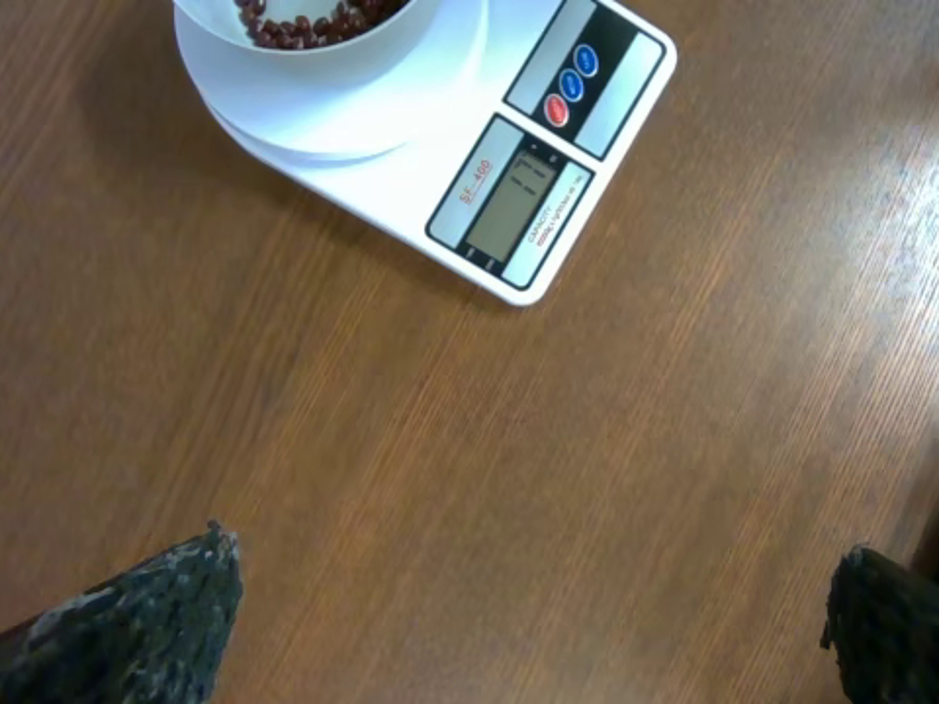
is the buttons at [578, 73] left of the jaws Nope.
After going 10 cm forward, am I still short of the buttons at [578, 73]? Yep.
